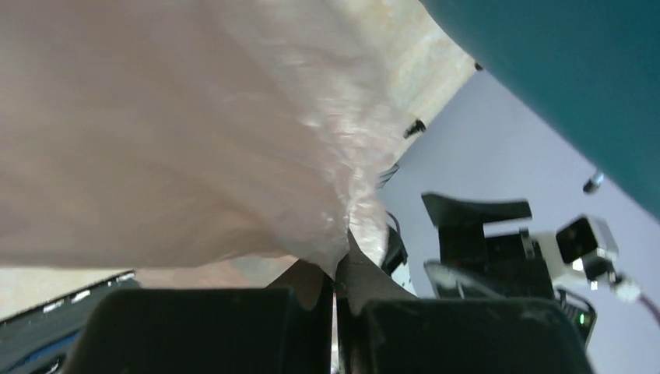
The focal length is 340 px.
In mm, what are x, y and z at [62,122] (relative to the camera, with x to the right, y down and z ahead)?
(-115, -27, 140)

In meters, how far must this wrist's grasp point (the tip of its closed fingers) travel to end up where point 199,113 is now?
0.088

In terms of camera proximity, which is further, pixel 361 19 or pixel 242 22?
pixel 361 19

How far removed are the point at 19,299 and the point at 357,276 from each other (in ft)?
0.751

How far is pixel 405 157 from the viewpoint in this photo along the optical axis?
2.794 ft

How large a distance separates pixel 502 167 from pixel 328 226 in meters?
0.717

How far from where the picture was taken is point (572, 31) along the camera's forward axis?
141mm

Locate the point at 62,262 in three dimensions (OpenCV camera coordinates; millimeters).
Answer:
(-153, 42, 186)

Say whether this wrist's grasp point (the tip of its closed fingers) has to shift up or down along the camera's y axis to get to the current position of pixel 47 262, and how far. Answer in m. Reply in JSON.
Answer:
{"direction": "down", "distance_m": 0.023}

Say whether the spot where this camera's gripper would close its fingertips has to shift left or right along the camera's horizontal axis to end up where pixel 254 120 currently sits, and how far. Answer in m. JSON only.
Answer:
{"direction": "left", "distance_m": 0.041}

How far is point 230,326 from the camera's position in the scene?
3.1cm

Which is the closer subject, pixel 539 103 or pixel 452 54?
pixel 539 103

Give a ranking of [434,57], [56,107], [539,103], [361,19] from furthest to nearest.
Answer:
1. [434,57]
2. [361,19]
3. [539,103]
4. [56,107]

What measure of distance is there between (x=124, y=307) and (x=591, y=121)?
0.660 feet

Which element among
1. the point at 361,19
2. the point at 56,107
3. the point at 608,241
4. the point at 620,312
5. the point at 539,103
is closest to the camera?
the point at 56,107

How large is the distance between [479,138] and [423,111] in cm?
22.4

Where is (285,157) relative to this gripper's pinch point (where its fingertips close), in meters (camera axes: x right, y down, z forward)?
(-0.025, -0.034, 0.019)

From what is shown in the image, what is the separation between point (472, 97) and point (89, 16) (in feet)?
2.472

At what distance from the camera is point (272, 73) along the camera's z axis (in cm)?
17.7

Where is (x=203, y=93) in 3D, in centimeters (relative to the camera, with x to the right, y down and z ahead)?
(-6.4, -4.5, 16.2)

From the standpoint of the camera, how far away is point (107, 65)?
137mm

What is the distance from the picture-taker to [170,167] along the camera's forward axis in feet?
0.555

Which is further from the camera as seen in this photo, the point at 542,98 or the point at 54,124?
the point at 542,98

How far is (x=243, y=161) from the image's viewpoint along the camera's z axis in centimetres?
16.8

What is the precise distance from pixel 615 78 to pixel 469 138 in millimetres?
657

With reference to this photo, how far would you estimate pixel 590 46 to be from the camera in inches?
5.49

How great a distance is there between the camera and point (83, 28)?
123mm
